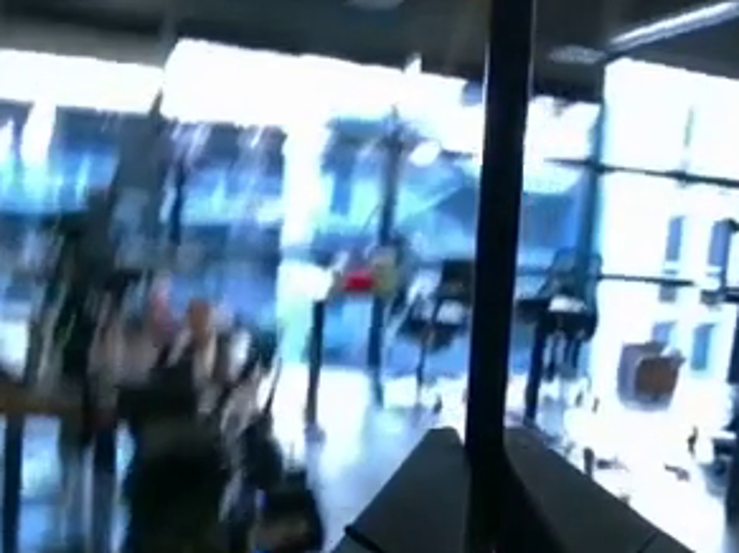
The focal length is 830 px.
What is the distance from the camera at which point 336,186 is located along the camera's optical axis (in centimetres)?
443.1

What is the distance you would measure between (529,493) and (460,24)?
15.527 feet

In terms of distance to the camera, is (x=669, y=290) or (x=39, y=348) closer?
(x=39, y=348)

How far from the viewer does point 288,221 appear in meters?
4.37

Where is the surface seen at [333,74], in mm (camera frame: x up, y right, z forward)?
(1039, -176, 4368)

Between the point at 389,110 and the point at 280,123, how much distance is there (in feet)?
1.96

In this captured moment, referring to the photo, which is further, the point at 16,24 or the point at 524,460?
the point at 16,24

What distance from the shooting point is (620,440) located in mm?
4504

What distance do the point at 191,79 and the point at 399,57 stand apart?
1.10m

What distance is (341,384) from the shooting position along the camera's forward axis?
450.5cm

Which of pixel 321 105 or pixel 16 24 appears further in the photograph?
pixel 321 105

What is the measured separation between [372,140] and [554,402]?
1.98 metres

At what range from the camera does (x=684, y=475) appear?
4.05 m

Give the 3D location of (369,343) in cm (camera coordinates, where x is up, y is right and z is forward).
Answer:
(-37.1, 0.7, 452.7)

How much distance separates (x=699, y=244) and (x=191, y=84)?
303.9 centimetres

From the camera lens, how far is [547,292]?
4.95 meters

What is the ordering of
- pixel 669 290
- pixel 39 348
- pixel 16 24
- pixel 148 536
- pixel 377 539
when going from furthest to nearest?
1. pixel 669 290
2. pixel 16 24
3. pixel 39 348
4. pixel 148 536
5. pixel 377 539

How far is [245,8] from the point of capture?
165.28 inches

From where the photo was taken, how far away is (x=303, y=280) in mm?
4410

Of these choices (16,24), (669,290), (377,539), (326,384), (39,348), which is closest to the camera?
(377,539)

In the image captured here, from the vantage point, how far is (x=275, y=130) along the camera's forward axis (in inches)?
166.28

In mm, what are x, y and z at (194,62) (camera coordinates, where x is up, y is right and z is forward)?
(1038, -844, 4140)

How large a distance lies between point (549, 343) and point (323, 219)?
1625mm
